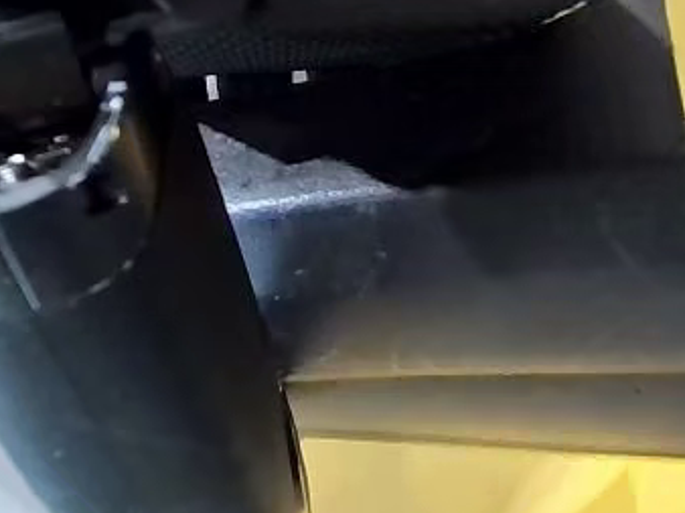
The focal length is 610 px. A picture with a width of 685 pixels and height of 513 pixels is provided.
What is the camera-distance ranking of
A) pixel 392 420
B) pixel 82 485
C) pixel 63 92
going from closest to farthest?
pixel 63 92 < pixel 82 485 < pixel 392 420

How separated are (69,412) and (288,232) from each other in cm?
4.1

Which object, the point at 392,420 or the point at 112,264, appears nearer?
the point at 112,264

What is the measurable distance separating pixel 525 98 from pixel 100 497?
0.084 meters

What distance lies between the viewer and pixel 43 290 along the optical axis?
0.061 metres

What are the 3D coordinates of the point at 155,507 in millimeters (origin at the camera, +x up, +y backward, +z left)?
(-34, -83, 26)

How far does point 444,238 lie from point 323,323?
2.3 cm

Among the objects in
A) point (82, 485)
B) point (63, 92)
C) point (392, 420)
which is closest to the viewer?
point (63, 92)

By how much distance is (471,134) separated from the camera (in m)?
0.097

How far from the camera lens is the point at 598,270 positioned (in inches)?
3.79

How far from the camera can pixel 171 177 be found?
0.066 m

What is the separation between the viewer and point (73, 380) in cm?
6.9

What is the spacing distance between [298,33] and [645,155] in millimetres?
56

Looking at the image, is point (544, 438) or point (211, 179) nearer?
point (211, 179)

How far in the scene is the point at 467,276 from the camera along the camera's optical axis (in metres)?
0.095

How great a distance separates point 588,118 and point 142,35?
0.219ft

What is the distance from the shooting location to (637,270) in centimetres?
9.6

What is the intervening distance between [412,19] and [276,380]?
5.5 centimetres

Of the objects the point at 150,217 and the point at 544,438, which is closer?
the point at 150,217

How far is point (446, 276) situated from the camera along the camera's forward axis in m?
0.094

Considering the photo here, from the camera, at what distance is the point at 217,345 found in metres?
0.078

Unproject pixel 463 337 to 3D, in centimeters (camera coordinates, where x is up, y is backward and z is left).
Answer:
(-1.2, -9.7, -1.8)

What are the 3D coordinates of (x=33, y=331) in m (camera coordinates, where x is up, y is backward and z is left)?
(-0.008, -0.064, 0.034)
